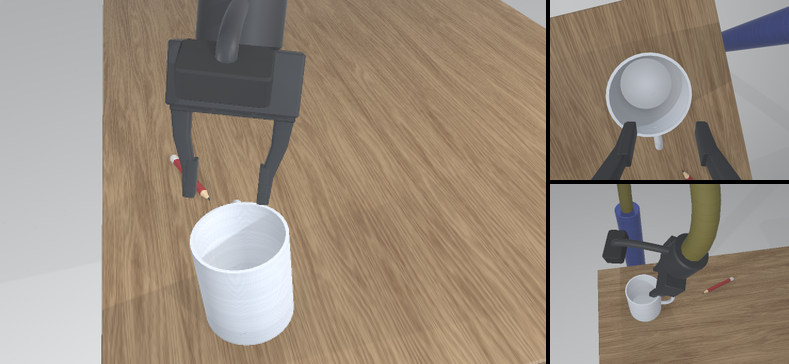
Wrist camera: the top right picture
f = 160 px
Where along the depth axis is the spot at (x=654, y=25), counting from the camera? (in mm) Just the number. 254
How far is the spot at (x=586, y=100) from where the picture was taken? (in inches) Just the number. 10.0
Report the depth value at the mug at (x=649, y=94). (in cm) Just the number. 26.6
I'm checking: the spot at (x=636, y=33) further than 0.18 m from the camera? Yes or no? Yes.
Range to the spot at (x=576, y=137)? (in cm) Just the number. 26.0
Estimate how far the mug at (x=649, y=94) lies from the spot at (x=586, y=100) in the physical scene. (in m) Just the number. 0.099
